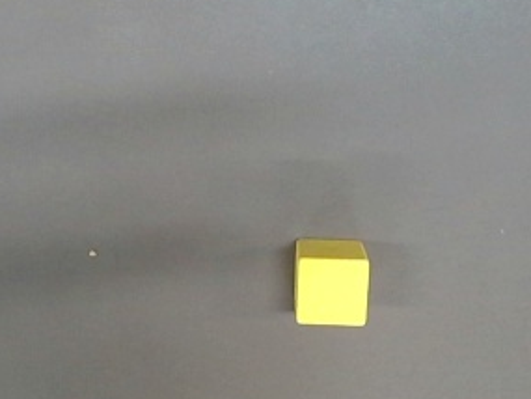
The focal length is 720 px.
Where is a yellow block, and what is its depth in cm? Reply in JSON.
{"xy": [332, 265], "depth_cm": 50.9}
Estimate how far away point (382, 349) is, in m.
0.568
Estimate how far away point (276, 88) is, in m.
0.525
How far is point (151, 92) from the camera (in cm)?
52.7
